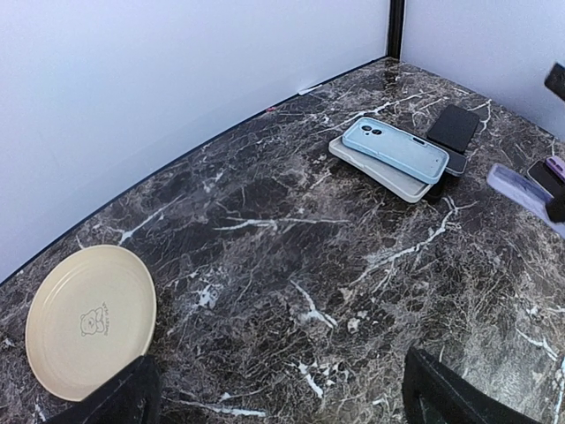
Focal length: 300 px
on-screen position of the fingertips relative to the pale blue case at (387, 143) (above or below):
below
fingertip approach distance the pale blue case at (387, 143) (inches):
13.9
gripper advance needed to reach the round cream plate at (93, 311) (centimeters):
17.2
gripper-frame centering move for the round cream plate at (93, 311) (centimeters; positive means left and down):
[22.5, 14.8]
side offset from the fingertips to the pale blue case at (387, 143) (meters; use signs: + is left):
-0.157
